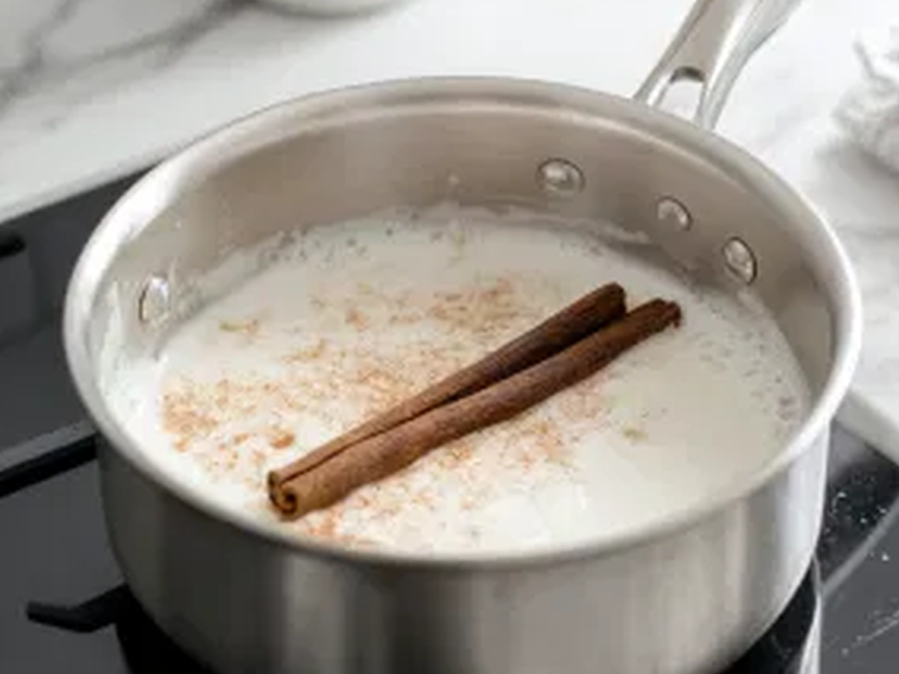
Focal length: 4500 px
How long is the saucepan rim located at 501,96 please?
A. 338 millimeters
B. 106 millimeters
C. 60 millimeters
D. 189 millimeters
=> D
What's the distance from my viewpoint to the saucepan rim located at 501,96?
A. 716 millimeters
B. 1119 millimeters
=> B
